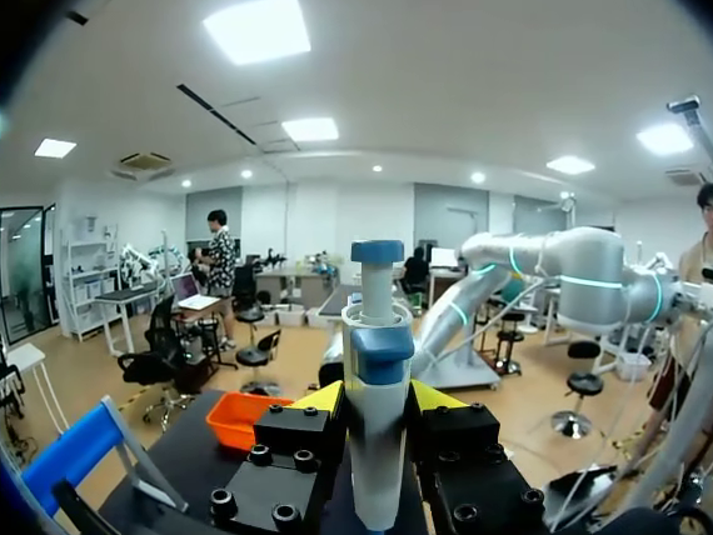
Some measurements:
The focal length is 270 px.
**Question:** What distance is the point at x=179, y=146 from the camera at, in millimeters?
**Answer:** Roughly 2762 mm.

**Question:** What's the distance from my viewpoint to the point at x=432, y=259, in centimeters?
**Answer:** Roughly 513.7 cm.

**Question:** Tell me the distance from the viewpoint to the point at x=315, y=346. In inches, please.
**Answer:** Roughly 121.2 in.

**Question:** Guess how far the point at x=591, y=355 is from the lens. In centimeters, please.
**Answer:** Roughly 144.4 cm.

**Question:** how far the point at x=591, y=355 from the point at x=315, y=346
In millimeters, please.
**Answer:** Roughly 2918 mm.

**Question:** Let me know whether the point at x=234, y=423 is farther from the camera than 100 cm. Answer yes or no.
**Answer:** No.

